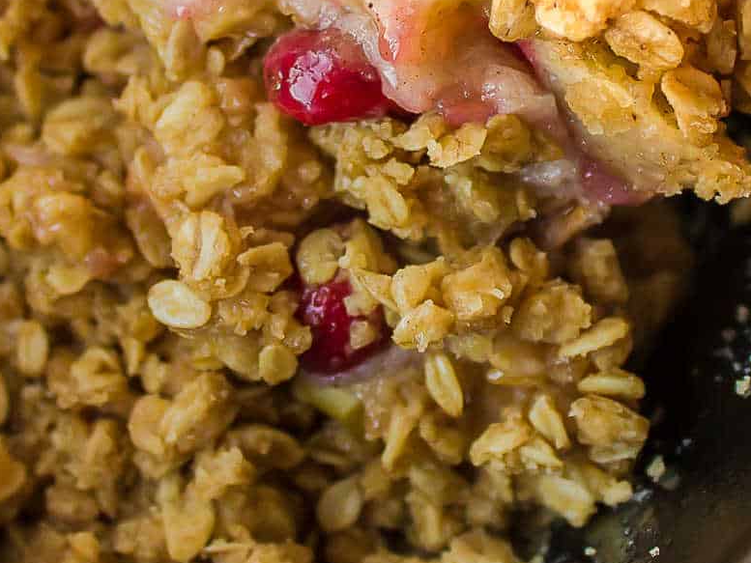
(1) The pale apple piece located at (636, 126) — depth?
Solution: Depth: 25.1 centimeters.
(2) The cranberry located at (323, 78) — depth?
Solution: Depth: 26.1 centimeters.
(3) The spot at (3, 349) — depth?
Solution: Depth: 28.5 centimeters.
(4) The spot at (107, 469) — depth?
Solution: Depth: 27.9 centimeters.
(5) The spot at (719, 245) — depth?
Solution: Depth: 29.4 centimeters.
